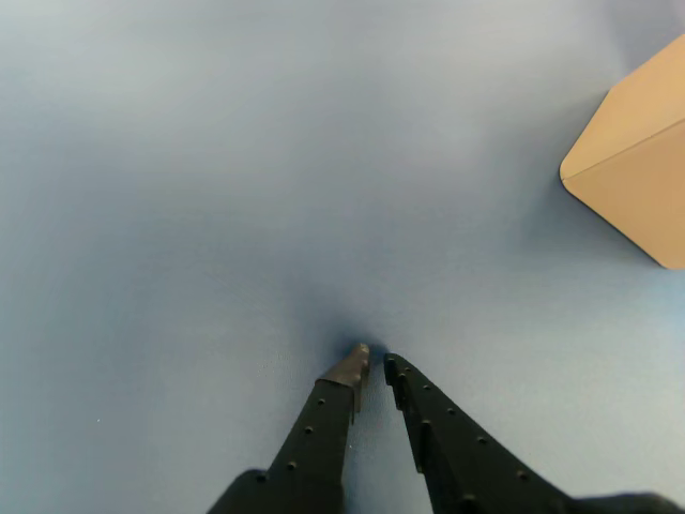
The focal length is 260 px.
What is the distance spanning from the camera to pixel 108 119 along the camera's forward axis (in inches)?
5.23

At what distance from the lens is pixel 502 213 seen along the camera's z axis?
0.13m

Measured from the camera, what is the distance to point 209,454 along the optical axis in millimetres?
122

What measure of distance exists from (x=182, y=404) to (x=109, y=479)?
0.163ft

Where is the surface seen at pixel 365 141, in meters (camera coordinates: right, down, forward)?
(0.016, -0.058, 0.134)

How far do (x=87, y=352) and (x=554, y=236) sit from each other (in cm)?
23.5

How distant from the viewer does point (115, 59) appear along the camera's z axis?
0.14m

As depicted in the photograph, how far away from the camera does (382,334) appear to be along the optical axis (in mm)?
127

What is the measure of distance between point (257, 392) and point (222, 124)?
13.3 cm

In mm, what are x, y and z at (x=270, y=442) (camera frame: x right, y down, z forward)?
(-30, 87, 123)

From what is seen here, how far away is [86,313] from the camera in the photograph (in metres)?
0.12

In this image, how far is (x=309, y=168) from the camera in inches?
5.19

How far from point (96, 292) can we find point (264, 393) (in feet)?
0.31

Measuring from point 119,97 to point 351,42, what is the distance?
12.4 centimetres

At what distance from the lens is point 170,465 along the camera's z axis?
0.12 meters

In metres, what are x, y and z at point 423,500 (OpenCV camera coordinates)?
(0.041, 0.113, 0.122)

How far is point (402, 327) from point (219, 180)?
0.378 feet

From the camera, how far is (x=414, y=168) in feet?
0.44
